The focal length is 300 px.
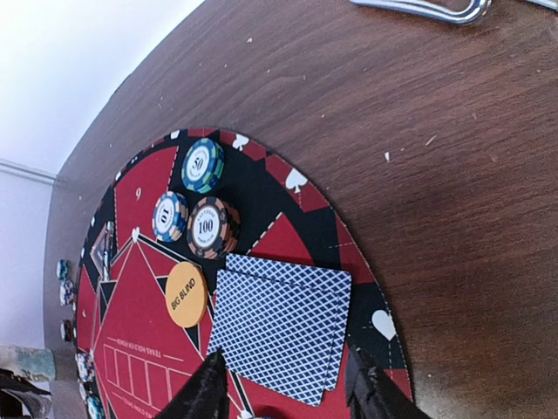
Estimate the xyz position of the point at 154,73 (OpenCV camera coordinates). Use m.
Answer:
(-0.174, -0.181, 0.348)

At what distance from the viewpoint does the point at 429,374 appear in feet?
0.346

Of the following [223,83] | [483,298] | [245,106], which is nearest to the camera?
[483,298]

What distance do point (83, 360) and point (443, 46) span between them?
487mm

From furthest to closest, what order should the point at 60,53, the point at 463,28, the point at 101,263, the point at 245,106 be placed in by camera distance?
1. the point at 60,53
2. the point at 101,263
3. the point at 245,106
4. the point at 463,28

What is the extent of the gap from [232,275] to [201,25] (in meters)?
0.297

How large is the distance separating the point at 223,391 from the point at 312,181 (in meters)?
0.116

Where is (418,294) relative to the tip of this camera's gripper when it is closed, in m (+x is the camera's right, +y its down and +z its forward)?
(0.059, -0.016, 0.026)

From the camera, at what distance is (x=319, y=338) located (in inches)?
5.41

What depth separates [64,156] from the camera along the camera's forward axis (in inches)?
25.37

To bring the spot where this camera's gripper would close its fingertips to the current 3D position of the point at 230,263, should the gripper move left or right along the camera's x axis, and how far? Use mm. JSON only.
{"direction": "left", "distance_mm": 35}

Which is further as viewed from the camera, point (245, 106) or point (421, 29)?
point (245, 106)

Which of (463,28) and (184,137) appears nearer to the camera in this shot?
(463,28)

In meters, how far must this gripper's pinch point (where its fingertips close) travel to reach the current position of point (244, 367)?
0.083

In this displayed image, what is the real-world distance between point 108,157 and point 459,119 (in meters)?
0.431

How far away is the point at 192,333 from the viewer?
0.636 ft

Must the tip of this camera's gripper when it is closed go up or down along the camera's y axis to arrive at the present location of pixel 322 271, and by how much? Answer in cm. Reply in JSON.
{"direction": "up", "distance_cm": 2.3}

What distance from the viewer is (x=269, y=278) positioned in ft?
0.532

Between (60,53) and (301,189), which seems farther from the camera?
(60,53)

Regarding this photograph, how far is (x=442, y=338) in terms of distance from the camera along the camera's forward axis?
0.107 m

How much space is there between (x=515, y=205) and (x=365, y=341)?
91 millimetres

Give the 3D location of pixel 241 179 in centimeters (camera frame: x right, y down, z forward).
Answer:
(-2.7, -1.8, 19.4)

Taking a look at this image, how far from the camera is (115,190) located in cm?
32.7

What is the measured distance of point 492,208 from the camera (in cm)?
10.6

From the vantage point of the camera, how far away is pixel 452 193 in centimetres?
11.9

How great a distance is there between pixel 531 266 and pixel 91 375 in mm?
458

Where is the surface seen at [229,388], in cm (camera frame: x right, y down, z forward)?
(-3.4, 11.6, 16.5)
